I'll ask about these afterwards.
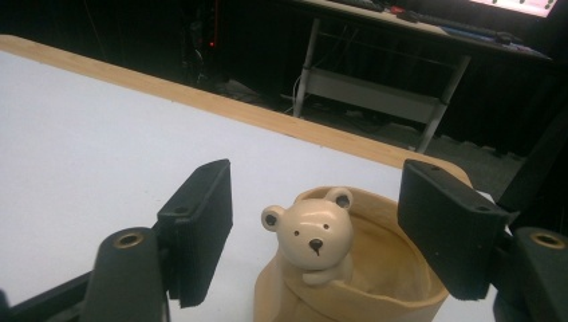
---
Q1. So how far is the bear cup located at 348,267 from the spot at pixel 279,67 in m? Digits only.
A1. 1.75

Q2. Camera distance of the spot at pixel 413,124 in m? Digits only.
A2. 2.13

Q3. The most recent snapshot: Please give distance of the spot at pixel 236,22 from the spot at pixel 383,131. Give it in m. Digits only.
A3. 1.22

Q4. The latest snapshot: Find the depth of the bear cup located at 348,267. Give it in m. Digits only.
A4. 0.11

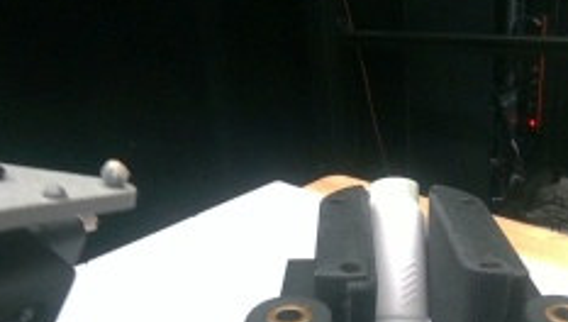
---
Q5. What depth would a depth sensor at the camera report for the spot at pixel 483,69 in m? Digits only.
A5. 1.49

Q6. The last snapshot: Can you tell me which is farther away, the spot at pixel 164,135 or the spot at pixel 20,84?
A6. spot at pixel 164,135

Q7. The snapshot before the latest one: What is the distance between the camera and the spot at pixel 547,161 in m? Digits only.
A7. 1.02

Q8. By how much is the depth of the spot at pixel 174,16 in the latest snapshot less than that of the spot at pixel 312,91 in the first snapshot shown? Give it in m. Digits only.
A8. 0.50

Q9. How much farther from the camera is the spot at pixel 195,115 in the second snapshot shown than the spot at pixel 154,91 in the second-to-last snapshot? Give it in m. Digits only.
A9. 0.87

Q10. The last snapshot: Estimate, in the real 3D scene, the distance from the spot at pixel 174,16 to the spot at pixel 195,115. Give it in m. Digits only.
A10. 0.23

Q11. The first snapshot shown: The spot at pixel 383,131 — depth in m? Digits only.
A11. 2.04

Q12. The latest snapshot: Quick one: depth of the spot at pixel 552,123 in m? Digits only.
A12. 1.95

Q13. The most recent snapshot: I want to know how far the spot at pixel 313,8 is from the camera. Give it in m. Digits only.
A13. 1.42

